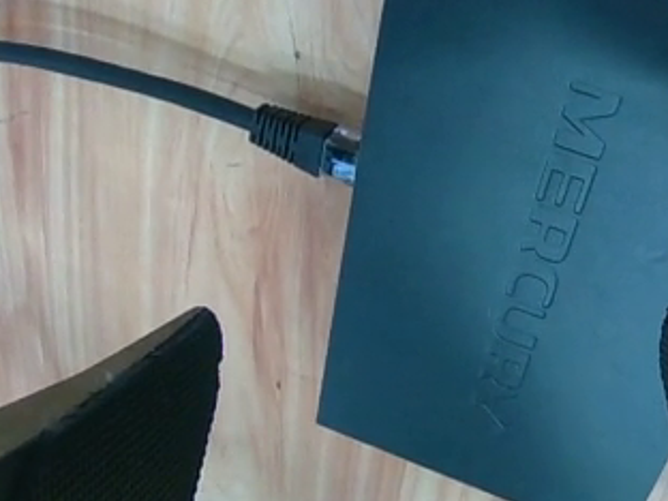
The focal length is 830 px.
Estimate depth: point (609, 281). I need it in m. 0.192 metres
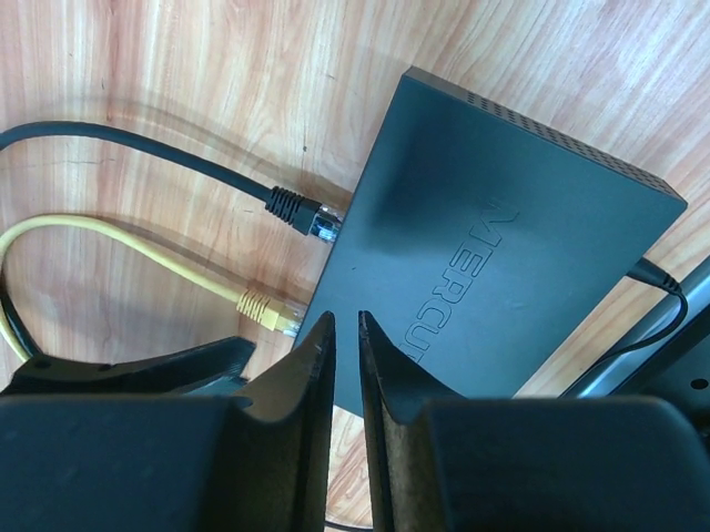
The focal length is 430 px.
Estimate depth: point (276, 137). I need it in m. 0.184 metres
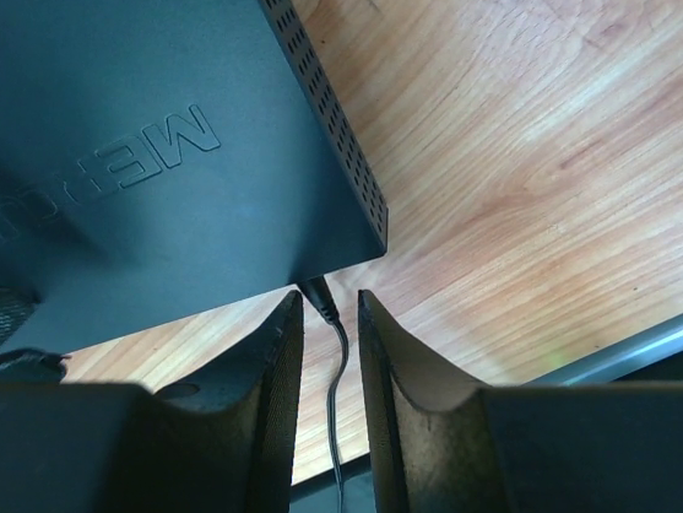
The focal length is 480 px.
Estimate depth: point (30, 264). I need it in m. 0.139 metres
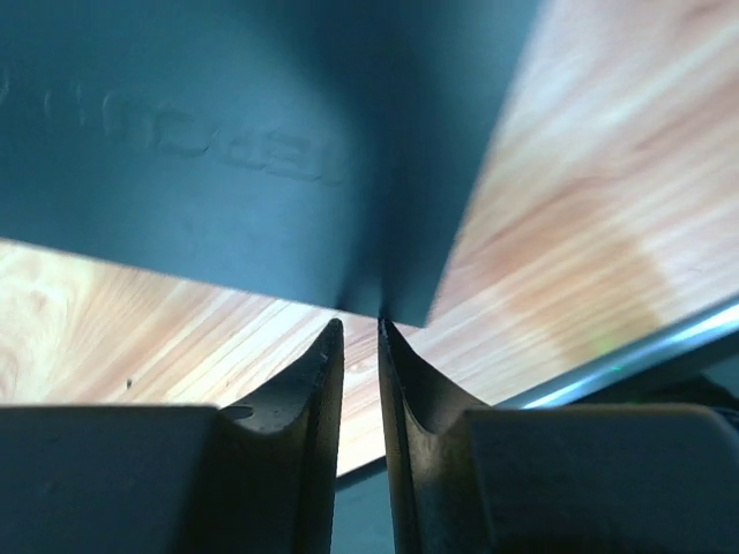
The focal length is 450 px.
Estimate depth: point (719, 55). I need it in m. 0.117 metres
